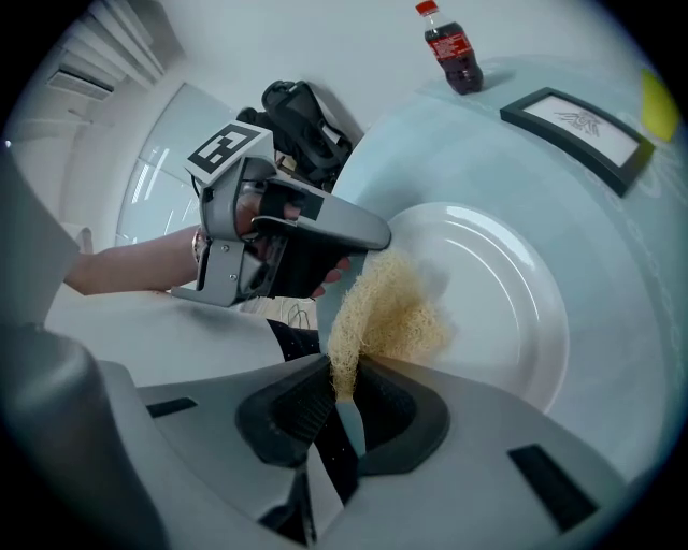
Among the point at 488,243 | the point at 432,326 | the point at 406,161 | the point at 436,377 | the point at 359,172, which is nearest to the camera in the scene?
the point at 436,377

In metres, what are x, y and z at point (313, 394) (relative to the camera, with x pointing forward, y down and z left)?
(0.076, 0.065, 0.018)

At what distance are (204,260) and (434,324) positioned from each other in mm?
183

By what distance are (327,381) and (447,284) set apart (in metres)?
0.104

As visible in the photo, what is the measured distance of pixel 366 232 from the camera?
0.405ft

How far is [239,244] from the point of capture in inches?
4.10

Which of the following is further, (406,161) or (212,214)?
(406,161)

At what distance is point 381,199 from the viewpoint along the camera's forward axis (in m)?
0.184

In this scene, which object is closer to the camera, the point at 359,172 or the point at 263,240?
the point at 263,240

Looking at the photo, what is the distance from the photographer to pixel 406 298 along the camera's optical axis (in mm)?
114

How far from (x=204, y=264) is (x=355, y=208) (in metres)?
0.125

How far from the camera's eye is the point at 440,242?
11.4 centimetres

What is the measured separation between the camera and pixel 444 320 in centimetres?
11.1

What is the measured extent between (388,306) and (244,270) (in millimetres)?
108

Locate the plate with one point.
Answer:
[505, 289]

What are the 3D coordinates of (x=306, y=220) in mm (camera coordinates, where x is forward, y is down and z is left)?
(107, -37, 27)

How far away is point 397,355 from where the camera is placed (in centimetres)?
11.4

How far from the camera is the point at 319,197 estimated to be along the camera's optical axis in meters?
0.109
